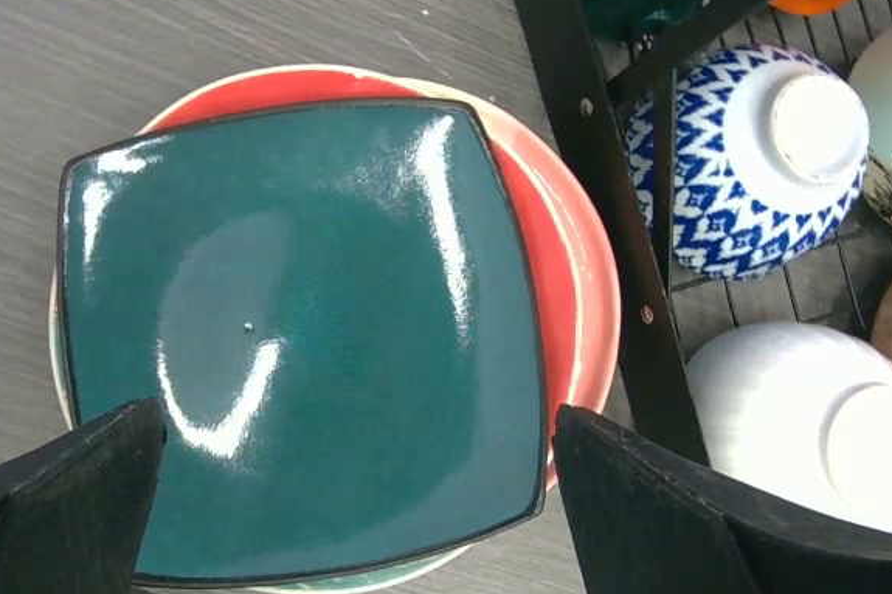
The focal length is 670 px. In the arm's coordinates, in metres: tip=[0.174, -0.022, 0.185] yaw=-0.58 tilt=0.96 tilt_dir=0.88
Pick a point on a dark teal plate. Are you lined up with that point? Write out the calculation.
Dark teal plate: pixel (297, 290)
Spot straight below the gripper: (311, 406)
Error right in the image: about -0.006 m
Error up in the image: about 0.045 m
Image right, in the arm's axes = (cos(yaw), sin(yaw)) = (cos(-0.58), sin(-0.58)) = (0.836, -0.548)
Image up, in the arm's axes = (-sin(yaw), cos(yaw)) = (0.548, 0.836)
Move = error right * image right + error up * image up = -0.006 * (0.836, -0.548) + 0.045 * (0.548, 0.836) = (0.020, 0.041) m
Target = tip + move = (0.174, -0.022) + (0.020, 0.041) = (0.194, 0.019) m
Length of the move = sqrt(0.020^2 + 0.041^2) = 0.046 m
Lined up (within 0.02 m)? 0.046 >= 0.02, so no
